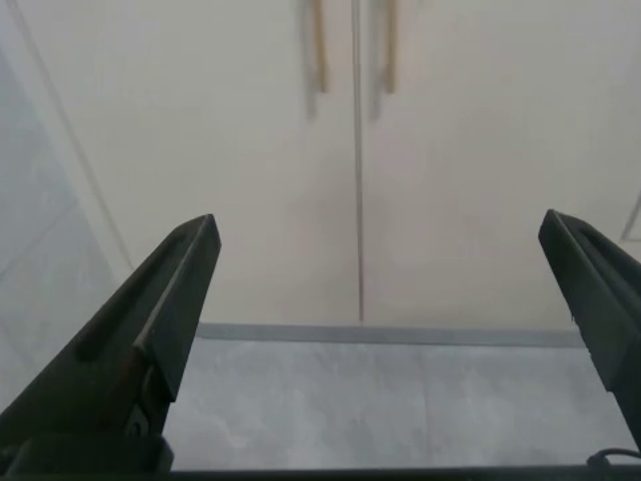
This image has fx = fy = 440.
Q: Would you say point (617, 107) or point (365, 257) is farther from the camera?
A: point (365, 257)
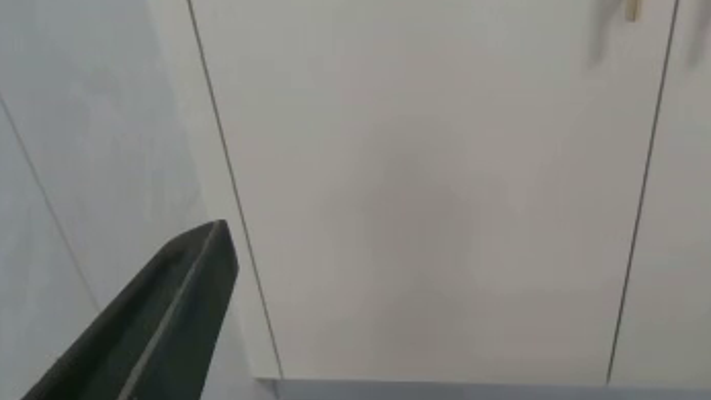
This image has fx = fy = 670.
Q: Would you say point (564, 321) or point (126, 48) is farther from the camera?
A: point (564, 321)
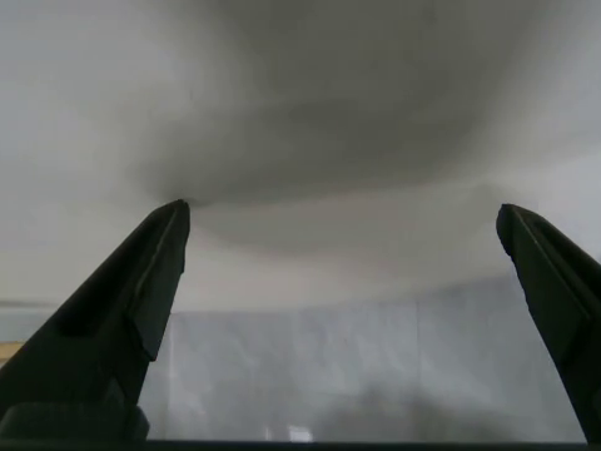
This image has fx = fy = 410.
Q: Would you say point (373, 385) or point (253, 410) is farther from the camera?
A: point (253, 410)
